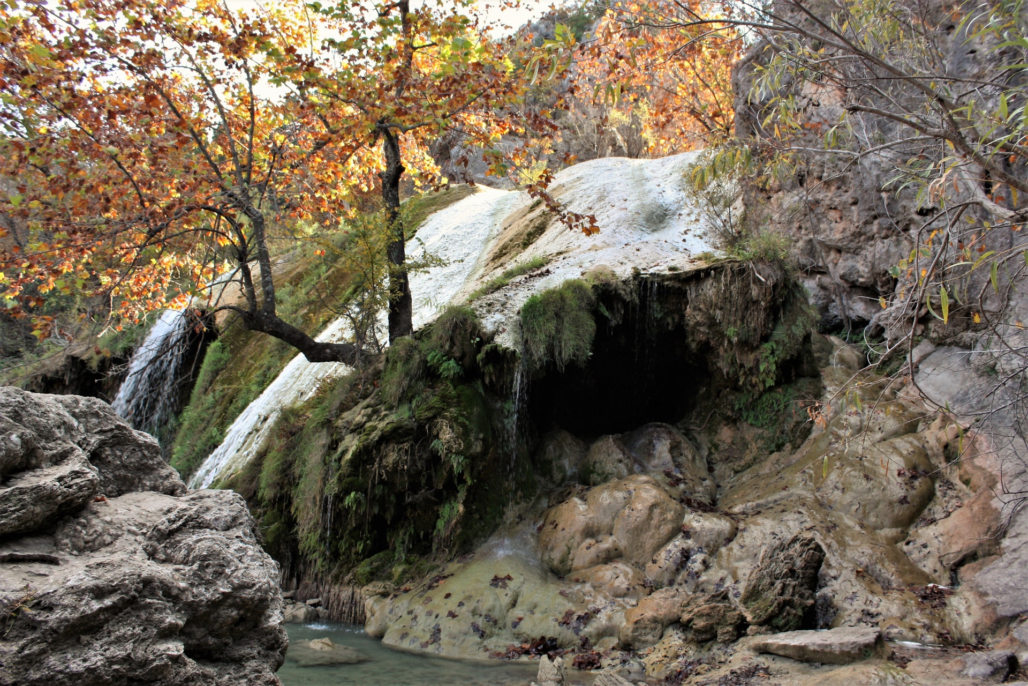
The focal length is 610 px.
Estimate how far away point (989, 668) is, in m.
4.047
